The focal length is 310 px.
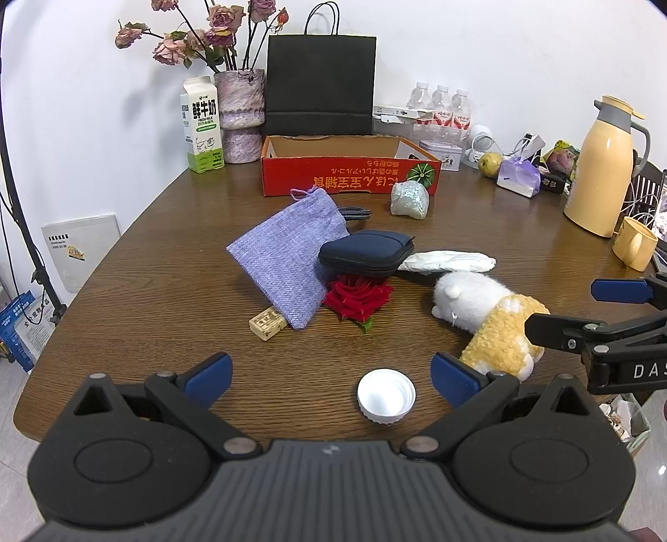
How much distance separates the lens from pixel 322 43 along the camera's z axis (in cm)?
56.2

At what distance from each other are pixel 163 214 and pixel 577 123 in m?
1.30

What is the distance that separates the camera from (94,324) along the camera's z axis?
260 millimetres

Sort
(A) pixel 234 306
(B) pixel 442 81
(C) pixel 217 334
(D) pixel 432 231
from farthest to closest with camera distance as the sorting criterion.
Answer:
(B) pixel 442 81 → (D) pixel 432 231 → (A) pixel 234 306 → (C) pixel 217 334

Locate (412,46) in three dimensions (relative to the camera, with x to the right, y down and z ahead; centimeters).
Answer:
(21.9, -62.8, 65.0)

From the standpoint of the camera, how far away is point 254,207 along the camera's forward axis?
1.621 ft

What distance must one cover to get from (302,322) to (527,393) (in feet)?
0.69

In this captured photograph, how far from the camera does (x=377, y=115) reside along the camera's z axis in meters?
0.68

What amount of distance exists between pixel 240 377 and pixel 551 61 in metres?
1.19

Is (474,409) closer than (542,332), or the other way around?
(474,409)

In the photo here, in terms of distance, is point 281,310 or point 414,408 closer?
point 414,408

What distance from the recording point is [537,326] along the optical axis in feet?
0.48

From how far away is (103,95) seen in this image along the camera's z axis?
62.1 cm

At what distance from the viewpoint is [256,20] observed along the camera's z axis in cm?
46.8

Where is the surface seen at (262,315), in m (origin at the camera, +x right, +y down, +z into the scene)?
(-0.062, 0.034, 0.270)

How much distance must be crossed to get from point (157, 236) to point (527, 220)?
0.65 metres

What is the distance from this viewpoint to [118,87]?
621mm
